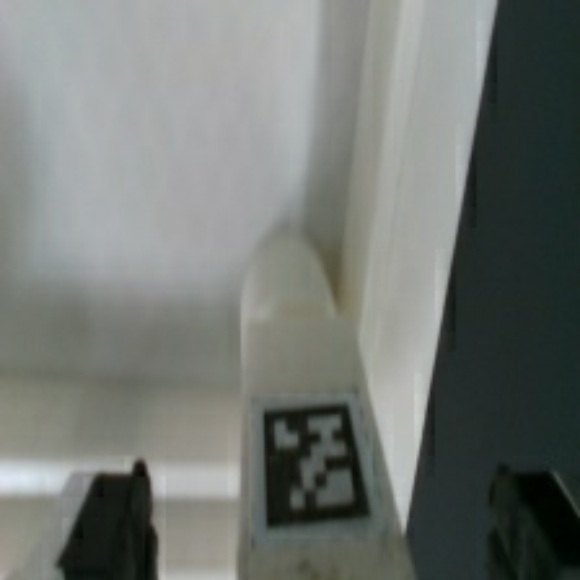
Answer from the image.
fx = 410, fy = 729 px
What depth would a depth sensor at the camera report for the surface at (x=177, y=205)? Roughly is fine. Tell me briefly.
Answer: Close to 128 mm.
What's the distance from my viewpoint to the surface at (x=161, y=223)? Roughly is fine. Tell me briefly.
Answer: About 128 mm.
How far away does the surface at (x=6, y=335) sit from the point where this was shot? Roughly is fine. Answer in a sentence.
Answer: The surface at (x=6, y=335) sits about 127 mm away.
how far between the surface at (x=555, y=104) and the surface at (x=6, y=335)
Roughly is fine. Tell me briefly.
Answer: About 188 mm, straight-line.
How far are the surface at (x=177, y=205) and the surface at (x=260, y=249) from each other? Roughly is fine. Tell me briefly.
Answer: Just about 27 mm.
